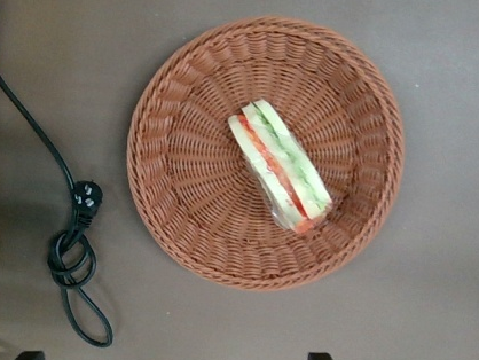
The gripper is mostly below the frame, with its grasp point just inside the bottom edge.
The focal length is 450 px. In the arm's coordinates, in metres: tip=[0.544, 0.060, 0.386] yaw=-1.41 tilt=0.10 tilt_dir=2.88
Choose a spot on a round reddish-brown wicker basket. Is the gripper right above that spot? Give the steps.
Round reddish-brown wicker basket: pixel (198, 198)
Going straight down, the gripper lands at: (213, 180)
Error right in the image ≈ -0.018 m
Error up in the image ≈ -0.022 m
Image right, in the arm's axes = (cos(yaw), sin(yaw)) = (cos(-1.41), sin(-1.41)) = (0.160, -0.987)
Image up, in the arm's axes = (-sin(yaw), cos(yaw)) = (0.987, 0.160)
Move = error right × image right + error up × image up = -0.018 × (0.160, -0.987) + (-0.022) × (0.987, 0.160) = (-0.025, 0.014) m
Target = tip + move = (0.544, 0.060) + (-0.025, 0.014) = (0.519, 0.074) m
Distance to move = √((-0.025)² + 0.014²) = 0.029 m
Lined up (within 0.02 m)? 0.029 ≥ 0.02, so no
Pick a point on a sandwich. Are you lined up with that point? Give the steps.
Sandwich: pixel (295, 188)
Going straight down, the gripper lands at: (213, 180)
Error right in the image ≈ 0.082 m
Error up in the image ≈ 0.009 m
Image right, in the arm's axes = (cos(yaw), sin(yaw)) = (cos(-1.41), sin(-1.41)) = (0.160, -0.987)
Image up, in the arm's axes = (-sin(yaw), cos(yaw)) = (0.987, 0.160)
Move = error right × image right + error up × image up = 0.082 × (0.160, -0.987) + 0.009 × (0.987, 0.160) = (0.022, -0.079) m
Target = tip + move = (0.544, 0.060) + (0.022, -0.079) = (0.566, -0.019) m
Distance to move = √(0.022² + (-0.079)²) = 0.082 m
Lined up (within 0.02 m)? 0.082 ≥ 0.02, so no
